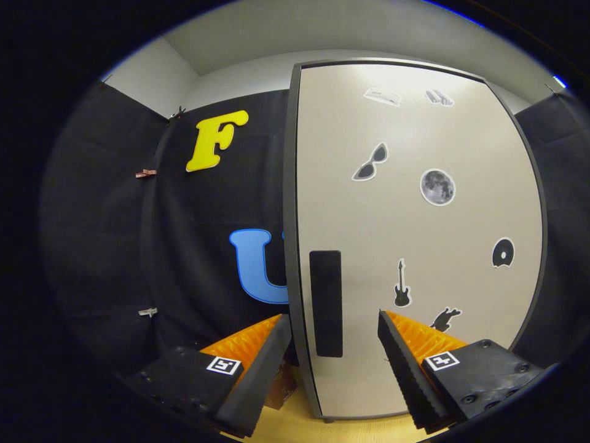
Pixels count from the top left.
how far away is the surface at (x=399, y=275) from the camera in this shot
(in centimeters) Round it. Around 18 centimeters
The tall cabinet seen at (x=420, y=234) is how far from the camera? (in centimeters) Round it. Around 18 centimeters
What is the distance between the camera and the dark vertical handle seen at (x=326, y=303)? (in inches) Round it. Around 8 inches
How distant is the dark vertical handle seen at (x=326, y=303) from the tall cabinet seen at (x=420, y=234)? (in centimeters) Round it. Around 13 centimeters
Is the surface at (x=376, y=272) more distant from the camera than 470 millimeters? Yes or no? No
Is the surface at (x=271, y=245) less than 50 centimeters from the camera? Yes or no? No
